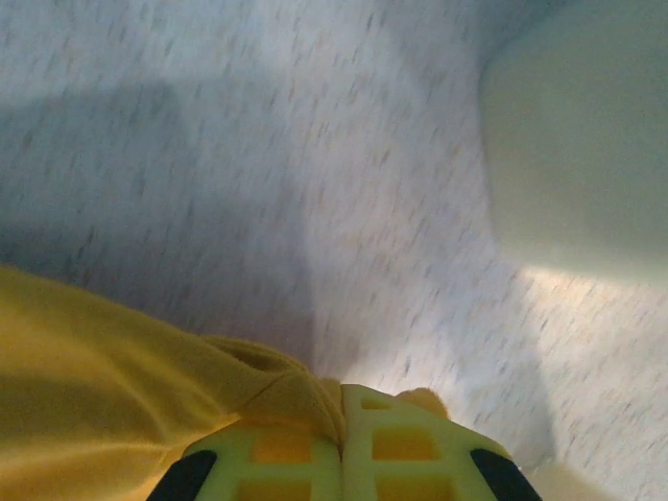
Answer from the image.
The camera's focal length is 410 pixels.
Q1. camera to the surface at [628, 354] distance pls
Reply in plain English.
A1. The range from the camera to the surface at [628, 354] is 24.9 centimeters.

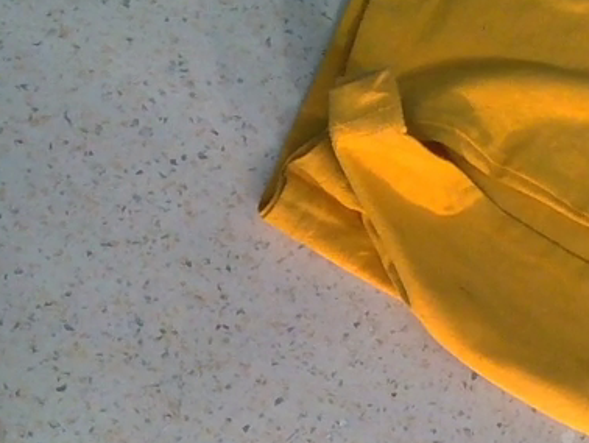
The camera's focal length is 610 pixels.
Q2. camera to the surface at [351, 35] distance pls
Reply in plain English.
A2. The range from the camera to the surface at [351, 35] is 27.8 centimeters.

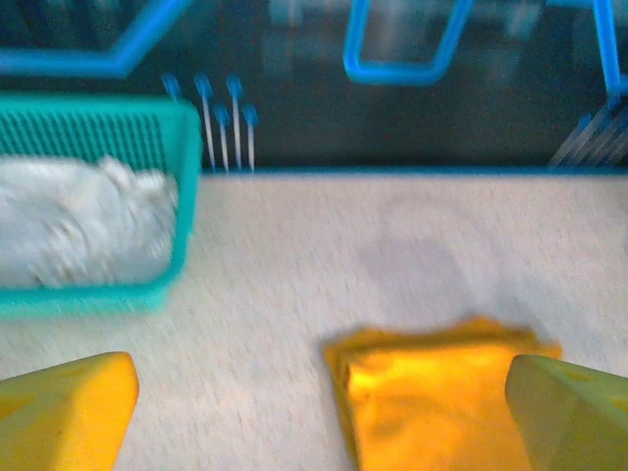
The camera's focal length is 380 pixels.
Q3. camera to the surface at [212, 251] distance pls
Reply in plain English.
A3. The range from the camera to the surface at [212, 251] is 46.2 centimeters.

